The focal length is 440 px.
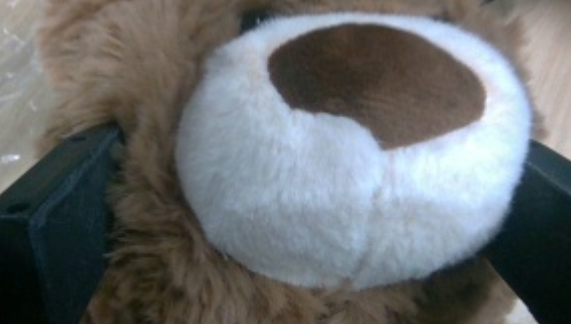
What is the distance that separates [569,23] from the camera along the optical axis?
0.812 ft

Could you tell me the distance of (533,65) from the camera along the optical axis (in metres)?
0.231

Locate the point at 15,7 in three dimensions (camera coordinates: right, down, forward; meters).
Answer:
(-0.131, -0.075, 0.199)

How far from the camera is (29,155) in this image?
0.562ft

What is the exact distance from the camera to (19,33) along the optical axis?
0.634ft

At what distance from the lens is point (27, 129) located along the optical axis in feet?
0.576

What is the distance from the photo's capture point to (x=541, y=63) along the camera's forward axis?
232mm

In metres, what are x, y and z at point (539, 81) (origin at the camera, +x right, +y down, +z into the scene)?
(0.128, -0.041, 0.227)

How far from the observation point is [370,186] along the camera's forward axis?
71mm

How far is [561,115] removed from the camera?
220 mm

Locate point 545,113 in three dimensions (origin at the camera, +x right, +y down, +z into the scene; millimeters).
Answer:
(126, -24, 219)

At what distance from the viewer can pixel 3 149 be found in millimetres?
171
